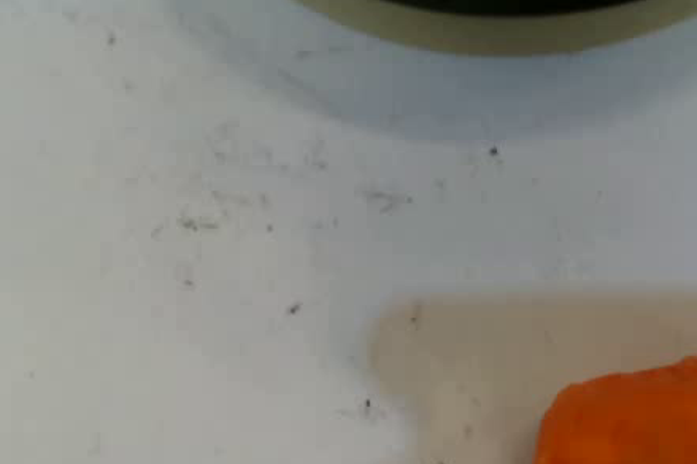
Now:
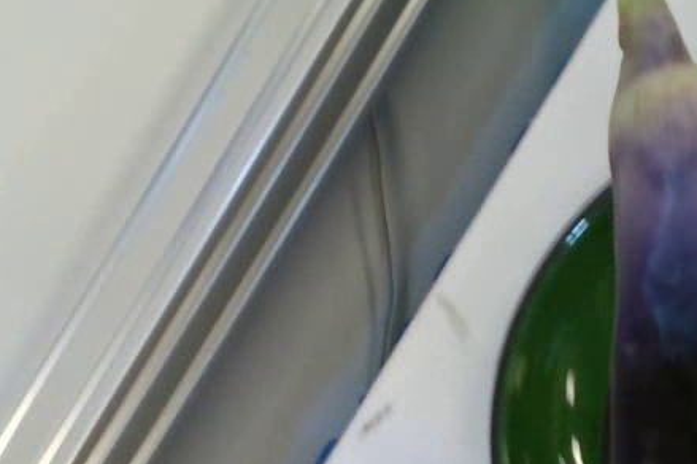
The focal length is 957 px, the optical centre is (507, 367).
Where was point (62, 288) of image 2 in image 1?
out of view
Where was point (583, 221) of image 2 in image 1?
out of view
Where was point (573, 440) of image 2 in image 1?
out of view
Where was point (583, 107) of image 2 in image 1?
out of view
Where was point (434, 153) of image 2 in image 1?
out of view
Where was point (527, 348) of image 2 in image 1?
out of view
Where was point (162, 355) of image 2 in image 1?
out of view
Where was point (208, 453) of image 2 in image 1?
out of view
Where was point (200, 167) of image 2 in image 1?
out of view
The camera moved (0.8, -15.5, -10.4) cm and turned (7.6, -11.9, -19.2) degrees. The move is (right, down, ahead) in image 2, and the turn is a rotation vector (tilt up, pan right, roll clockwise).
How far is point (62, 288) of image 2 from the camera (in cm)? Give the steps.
Match in image 1: out of view, so can't triangulate
Depth by eye ≈ 49.6 cm
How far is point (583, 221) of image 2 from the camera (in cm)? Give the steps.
Match in image 1: out of view, so can't triangulate
Depth by eye ≈ 35.6 cm
